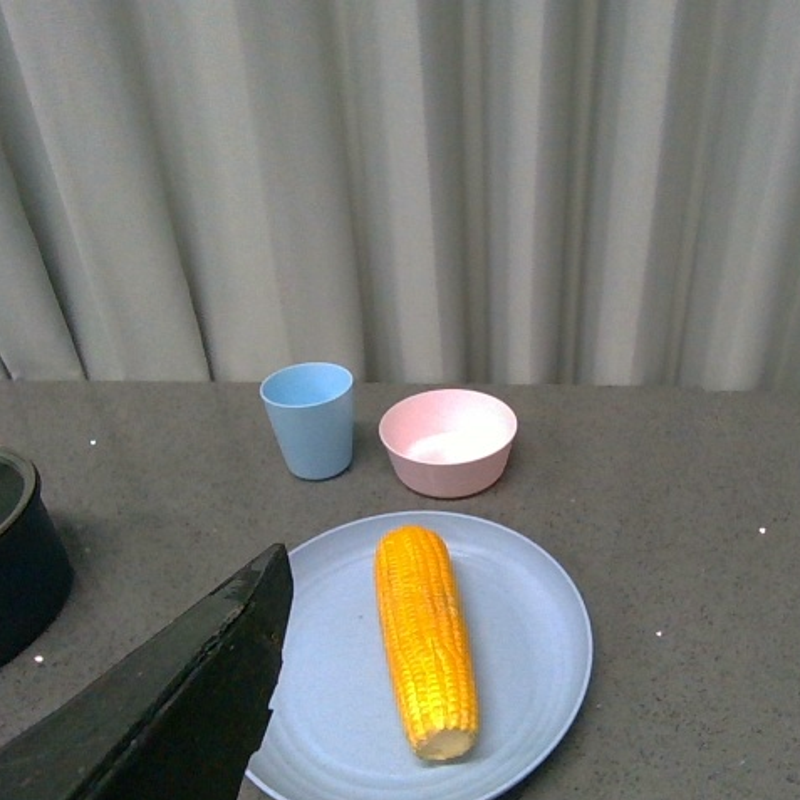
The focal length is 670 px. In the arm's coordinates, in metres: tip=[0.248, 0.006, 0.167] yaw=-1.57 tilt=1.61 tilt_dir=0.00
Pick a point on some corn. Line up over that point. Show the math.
Corn: pixel (423, 638)
Going straight down, the gripper lands: below the picture
Gap right in the picture ≈ -0.054 m
Gap up in the picture ≈ 0.196 m
Picture right, in the arm's axes = (cos(yaw), sin(yaw)) = (cos(-1.57), sin(-1.57)) = (0.001, -1.000)
Picture up, in the arm's axes = (-sin(yaw), cos(yaw)) = (1.000, 0.001)
Move = gap right * picture right + gap up * picture up = -0.054 * (0.001, -1.000) + 0.196 * (1.000, 0.001) = (0.196, 0.054) m
New position = tip + move = (0.248, 0.006) + (0.196, 0.054) = (0.444, 0.060) m
Distance to move = sqrt(0.196^2 + 0.054^2) = 0.203 m
Already lined up (within 0.02 m)? 0.203 >= 0.02, so no
